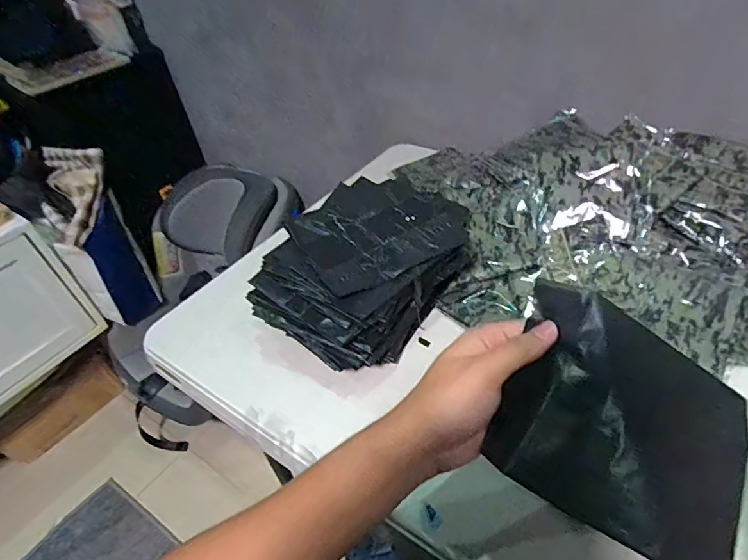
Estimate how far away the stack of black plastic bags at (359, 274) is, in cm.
56.0
